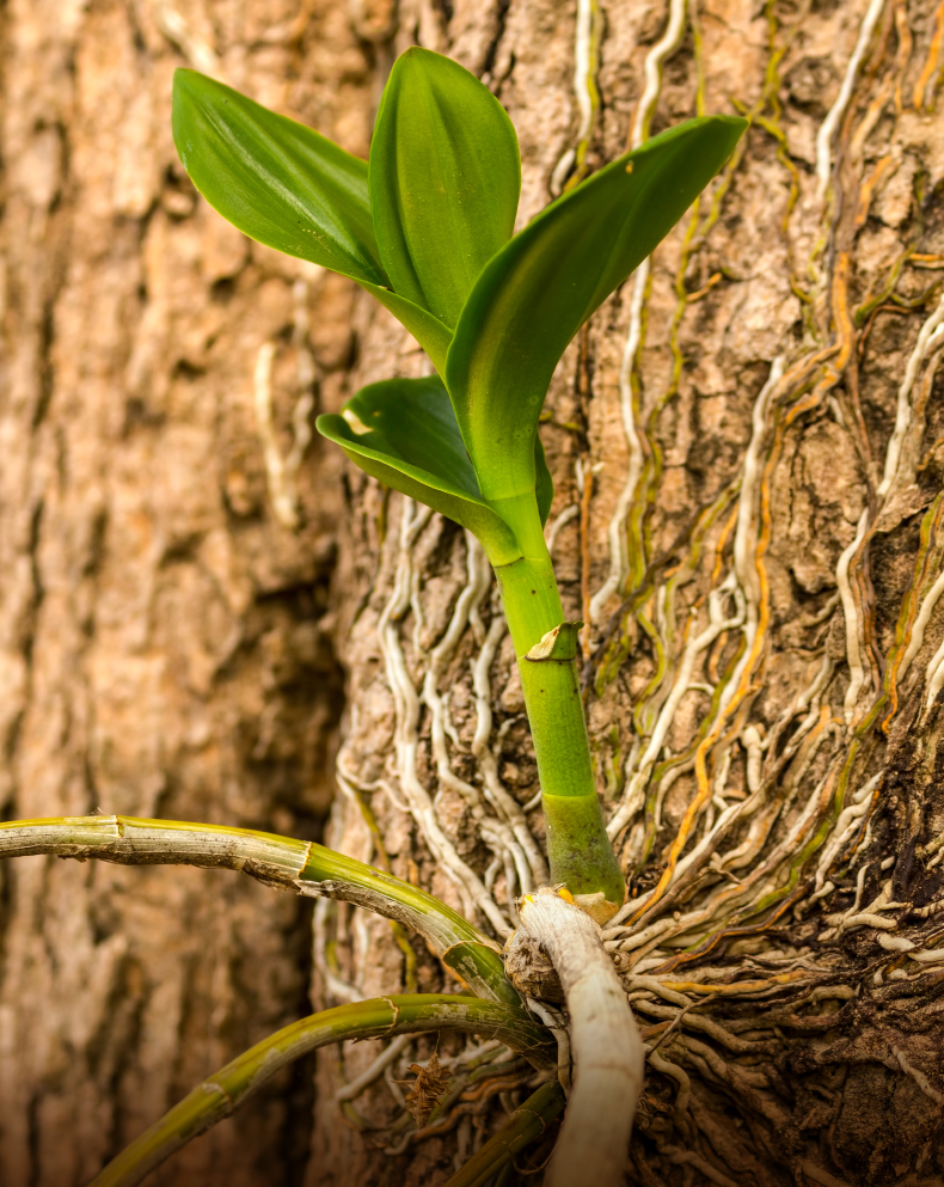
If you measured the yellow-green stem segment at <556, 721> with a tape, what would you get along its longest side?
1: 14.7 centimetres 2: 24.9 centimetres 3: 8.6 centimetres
3
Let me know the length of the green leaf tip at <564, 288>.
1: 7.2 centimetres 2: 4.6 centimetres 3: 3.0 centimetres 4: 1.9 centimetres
1
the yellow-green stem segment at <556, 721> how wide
1.1 centimetres
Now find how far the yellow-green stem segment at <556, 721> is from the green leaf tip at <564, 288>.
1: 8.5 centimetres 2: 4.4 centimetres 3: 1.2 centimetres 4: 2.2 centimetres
1
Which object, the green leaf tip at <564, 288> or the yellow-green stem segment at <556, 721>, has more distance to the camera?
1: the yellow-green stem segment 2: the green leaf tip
1
